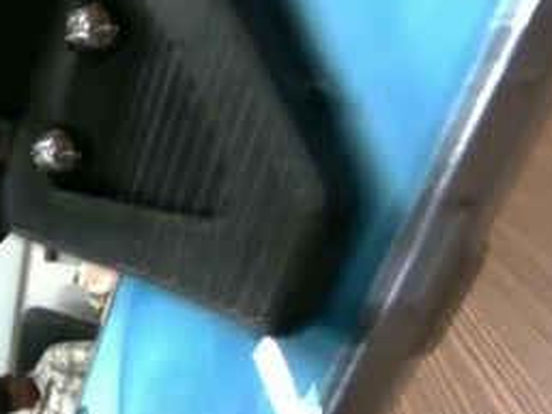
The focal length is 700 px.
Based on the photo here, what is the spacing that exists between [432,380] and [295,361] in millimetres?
381

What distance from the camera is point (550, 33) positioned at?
0.185 feet

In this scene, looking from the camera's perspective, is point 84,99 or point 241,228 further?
point 84,99

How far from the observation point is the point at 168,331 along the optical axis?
105mm

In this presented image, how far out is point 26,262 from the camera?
2663 mm

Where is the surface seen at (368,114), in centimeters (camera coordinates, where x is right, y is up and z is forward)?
(0.9, 0.9, 7.1)

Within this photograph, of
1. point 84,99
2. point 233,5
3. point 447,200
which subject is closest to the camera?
point 447,200

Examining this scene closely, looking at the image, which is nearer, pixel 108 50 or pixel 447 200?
pixel 447 200

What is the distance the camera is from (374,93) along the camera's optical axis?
0.231 feet

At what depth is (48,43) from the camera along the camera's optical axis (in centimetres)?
11.5

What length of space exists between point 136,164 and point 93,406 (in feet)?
0.188

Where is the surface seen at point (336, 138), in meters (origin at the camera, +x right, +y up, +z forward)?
(0.006, 0.007, 0.073)

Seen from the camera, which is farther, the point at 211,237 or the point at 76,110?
the point at 76,110

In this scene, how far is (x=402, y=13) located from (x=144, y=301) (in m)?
0.068

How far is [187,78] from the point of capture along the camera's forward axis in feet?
0.282

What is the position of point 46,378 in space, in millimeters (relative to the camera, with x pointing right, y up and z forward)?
(-869, -650, 2523)

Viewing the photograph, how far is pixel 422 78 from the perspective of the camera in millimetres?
65

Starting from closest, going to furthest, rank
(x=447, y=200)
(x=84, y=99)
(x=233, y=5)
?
(x=447, y=200) < (x=233, y=5) < (x=84, y=99)

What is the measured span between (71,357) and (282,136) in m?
2.632

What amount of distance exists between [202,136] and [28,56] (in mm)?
54

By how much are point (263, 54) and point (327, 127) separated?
11 millimetres

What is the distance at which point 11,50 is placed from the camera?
11.8 cm

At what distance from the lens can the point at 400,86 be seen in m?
0.068
